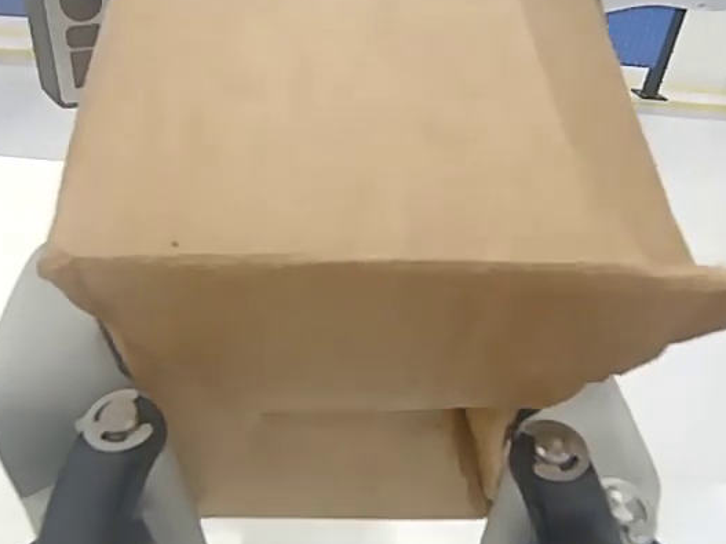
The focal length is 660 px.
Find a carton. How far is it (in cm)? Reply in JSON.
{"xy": [351, 98], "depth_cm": 8.3}
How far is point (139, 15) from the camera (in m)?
0.09
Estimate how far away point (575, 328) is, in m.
0.08
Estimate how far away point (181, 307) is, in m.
0.08
